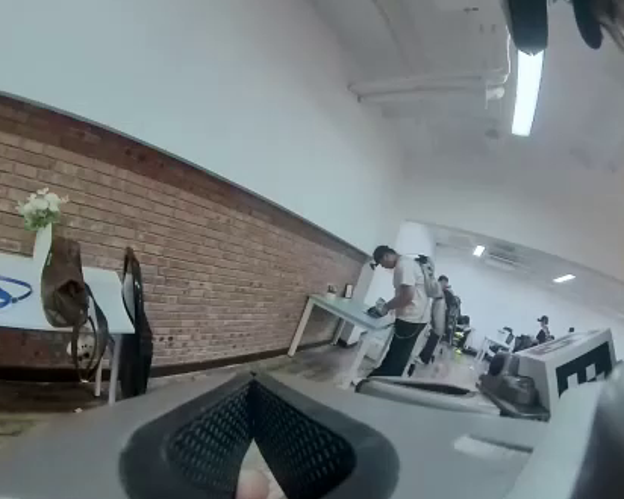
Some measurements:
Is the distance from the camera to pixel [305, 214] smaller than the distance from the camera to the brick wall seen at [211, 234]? no
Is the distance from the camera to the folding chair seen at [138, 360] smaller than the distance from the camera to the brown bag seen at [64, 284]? no
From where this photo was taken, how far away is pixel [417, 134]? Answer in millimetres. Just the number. 2971
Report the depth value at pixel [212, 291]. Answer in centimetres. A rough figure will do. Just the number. 146
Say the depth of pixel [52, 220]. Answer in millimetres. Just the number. 542
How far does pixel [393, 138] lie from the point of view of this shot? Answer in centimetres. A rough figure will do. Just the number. 299
